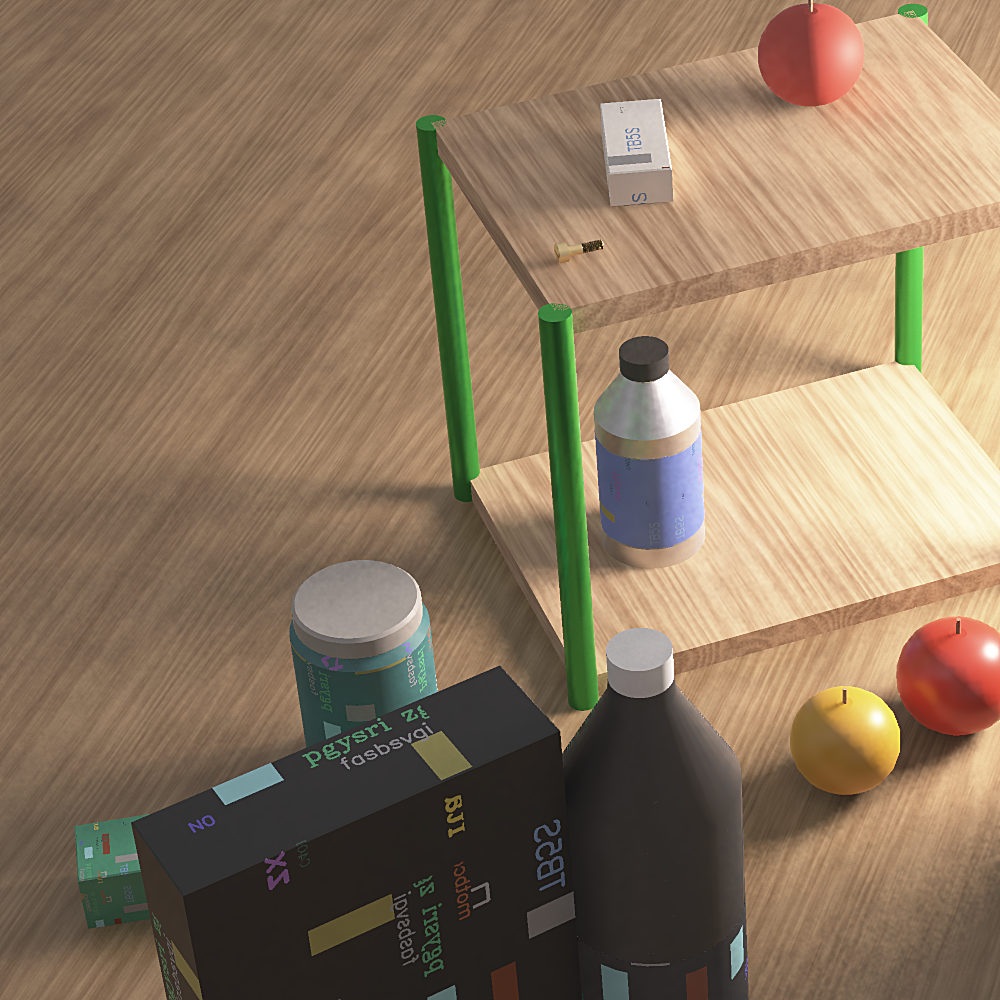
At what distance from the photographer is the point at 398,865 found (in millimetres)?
1319

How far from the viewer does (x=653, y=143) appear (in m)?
1.696

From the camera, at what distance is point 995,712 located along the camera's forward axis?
5.574 feet

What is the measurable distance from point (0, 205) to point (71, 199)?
0.055 m

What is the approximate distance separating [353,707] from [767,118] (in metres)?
0.427

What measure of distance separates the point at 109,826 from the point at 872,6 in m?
1.100

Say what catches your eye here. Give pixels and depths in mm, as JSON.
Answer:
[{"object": "bottle", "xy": [649, 460], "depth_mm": 1793}, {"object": "box", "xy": [636, 152], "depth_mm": 1690}]

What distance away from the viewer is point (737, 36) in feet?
7.901

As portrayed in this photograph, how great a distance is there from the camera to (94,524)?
1950 millimetres

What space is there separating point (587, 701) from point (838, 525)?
21.6cm

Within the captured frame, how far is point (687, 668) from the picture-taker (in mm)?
1789

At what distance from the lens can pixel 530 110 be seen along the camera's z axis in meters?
1.781

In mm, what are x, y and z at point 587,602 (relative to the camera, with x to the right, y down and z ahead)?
(51, 59, 1722)

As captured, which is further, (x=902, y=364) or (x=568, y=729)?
(x=902, y=364)

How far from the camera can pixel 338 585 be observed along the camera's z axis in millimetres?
1674

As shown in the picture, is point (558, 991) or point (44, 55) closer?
point (558, 991)

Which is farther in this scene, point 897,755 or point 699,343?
point 699,343

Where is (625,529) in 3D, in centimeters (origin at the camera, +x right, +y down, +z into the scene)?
(7.7, 1.8, 183.2)
